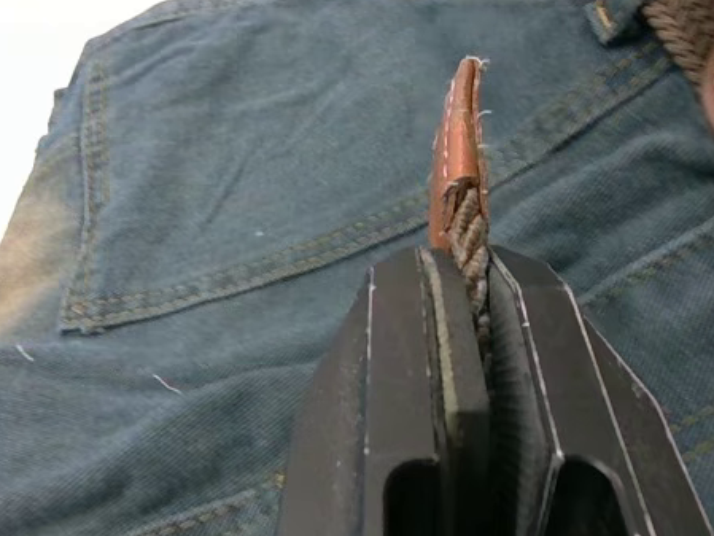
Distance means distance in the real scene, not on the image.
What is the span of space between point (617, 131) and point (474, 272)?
100mm

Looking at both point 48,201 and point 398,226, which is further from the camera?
point 48,201

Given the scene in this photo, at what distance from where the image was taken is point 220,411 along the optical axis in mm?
162

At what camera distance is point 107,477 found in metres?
0.159

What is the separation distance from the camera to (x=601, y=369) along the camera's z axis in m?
0.062

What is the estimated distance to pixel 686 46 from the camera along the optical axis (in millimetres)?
139

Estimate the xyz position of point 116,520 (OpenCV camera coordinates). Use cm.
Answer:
(-5.6, 5.9, 15.2)

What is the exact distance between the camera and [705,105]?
0.438ft

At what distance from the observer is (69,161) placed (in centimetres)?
25.5

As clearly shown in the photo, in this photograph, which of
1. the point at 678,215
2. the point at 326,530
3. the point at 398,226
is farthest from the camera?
the point at 398,226

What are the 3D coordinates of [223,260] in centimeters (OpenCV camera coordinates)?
(-4.2, -0.3, 20.6)

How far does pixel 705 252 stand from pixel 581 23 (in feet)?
0.265

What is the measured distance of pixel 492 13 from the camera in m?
0.194

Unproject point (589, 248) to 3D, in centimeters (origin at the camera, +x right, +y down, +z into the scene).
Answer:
(5.4, -0.4, 14.1)

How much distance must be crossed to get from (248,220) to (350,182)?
3.7 cm

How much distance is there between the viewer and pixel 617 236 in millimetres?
139

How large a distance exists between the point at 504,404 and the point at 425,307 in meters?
0.013

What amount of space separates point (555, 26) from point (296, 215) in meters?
0.097

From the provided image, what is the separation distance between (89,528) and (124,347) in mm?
59

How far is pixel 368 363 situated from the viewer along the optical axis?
2.47 inches

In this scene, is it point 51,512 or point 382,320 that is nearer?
point 382,320

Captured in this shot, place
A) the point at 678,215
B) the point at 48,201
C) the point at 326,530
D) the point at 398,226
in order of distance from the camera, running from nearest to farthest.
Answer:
the point at 326,530 → the point at 678,215 → the point at 398,226 → the point at 48,201

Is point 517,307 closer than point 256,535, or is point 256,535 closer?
point 517,307
